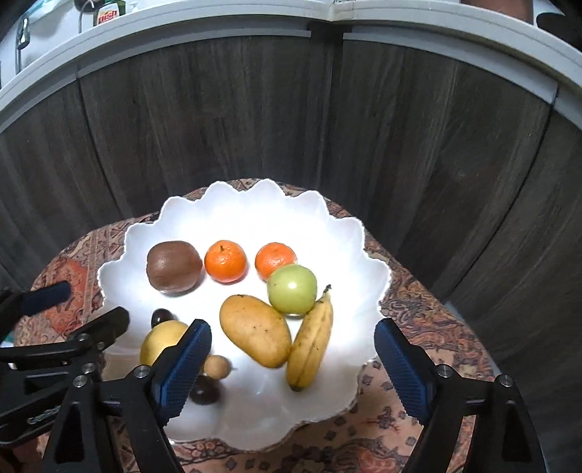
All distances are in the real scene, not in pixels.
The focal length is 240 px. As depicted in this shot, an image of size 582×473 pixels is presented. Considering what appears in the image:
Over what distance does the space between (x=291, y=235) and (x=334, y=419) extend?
0.205m

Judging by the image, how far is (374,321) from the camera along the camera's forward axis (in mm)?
184

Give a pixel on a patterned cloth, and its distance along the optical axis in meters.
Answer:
[425, 337], 0.219 meters

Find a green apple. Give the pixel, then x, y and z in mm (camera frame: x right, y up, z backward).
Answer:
(292, 288), at (1, -45, -207)

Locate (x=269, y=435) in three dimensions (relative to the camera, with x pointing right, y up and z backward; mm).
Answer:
(-14, -126, -116)

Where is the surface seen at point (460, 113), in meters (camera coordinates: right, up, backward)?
(0.195, 0.148, -0.203)

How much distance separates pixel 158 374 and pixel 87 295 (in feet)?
0.958

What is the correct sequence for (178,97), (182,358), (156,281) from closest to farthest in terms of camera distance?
(182,358) < (156,281) < (178,97)

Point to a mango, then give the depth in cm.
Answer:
(254, 330), 19.0 cm

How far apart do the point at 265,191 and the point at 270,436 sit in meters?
0.257

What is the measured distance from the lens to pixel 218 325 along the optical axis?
227mm

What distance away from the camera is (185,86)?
309 mm

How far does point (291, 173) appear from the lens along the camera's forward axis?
0.528 m

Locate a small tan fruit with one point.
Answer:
(216, 366)

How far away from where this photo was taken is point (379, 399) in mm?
173

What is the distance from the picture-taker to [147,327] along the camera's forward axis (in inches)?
8.12

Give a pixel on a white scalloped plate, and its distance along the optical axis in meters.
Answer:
(226, 204), 0.296 meters

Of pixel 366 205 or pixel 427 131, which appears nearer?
pixel 427 131

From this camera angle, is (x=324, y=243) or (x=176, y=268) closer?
(x=176, y=268)

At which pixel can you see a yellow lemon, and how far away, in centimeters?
(161,339), 16.0 centimeters

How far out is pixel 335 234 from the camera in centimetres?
26.0

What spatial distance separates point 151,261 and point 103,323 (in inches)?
4.78

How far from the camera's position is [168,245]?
0.754 feet
